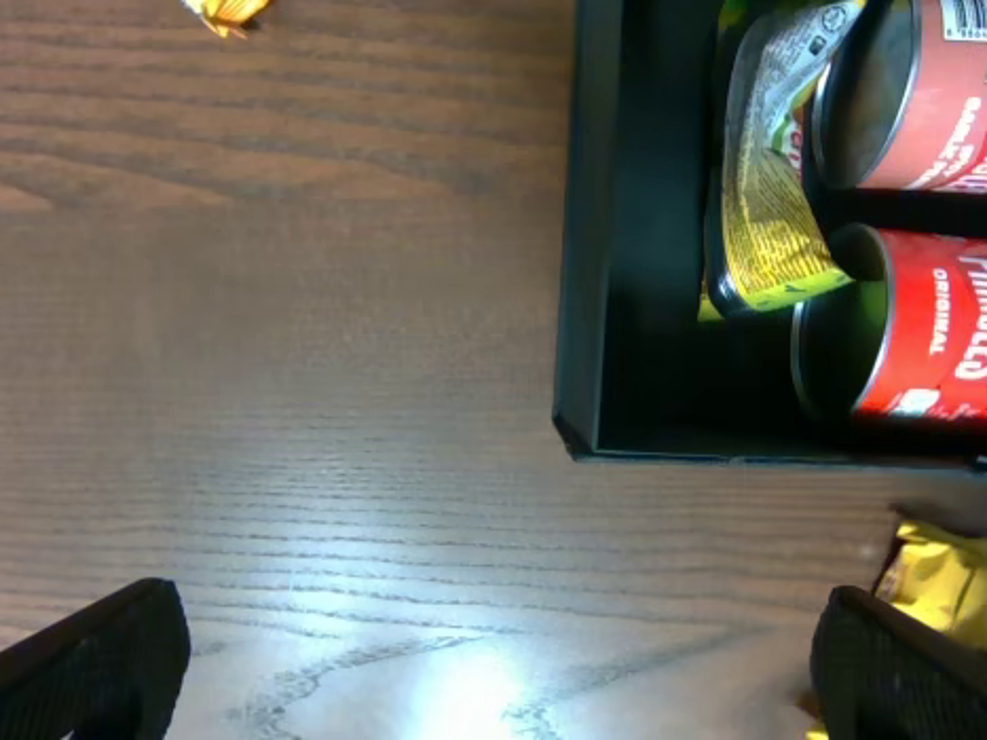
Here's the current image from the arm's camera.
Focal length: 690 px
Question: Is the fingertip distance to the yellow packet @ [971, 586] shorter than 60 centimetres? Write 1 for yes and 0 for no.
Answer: 1

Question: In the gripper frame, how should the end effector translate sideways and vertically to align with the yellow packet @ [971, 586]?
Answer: right: 18.0 centimetres, down: 11.2 centimetres

